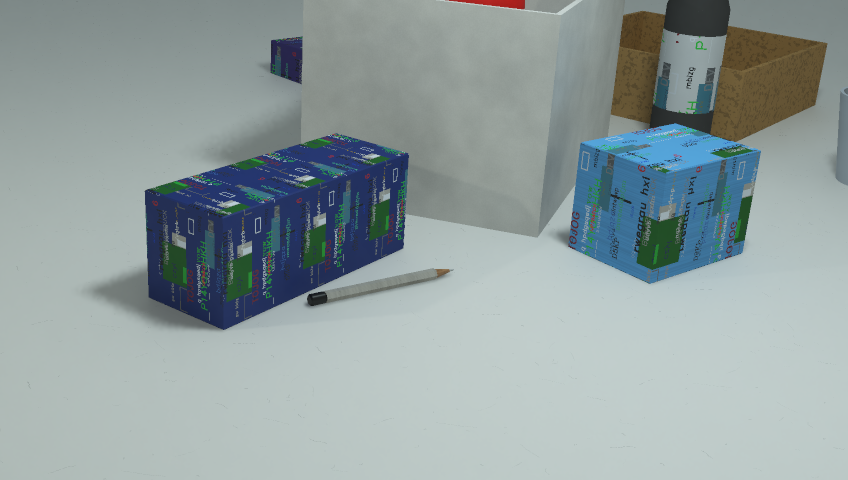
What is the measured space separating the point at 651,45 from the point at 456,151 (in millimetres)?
649

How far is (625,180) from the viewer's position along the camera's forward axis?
2.497 feet

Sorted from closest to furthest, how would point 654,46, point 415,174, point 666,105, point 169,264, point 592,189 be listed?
point 169,264
point 592,189
point 415,174
point 666,105
point 654,46

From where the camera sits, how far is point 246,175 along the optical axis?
70.2 cm

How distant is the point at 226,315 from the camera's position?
2.152ft

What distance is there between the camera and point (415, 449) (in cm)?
55.0

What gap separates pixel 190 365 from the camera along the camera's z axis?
0.616m

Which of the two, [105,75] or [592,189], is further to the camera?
[105,75]

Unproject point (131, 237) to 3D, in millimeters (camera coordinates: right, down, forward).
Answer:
(-211, -2, 785)

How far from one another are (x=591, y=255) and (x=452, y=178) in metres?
0.124

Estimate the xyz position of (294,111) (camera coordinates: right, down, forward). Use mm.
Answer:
(-134, -133, 1125)

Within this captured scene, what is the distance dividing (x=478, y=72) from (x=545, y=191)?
0.105m

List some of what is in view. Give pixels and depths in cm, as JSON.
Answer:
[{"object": "pencil", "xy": [375, 286], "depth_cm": 71.8}]

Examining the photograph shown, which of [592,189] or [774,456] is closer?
[774,456]

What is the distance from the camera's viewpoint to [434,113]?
2.712ft

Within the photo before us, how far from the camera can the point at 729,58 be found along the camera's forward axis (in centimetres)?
133.4

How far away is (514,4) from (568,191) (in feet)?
0.556

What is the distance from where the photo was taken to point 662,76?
105.9cm
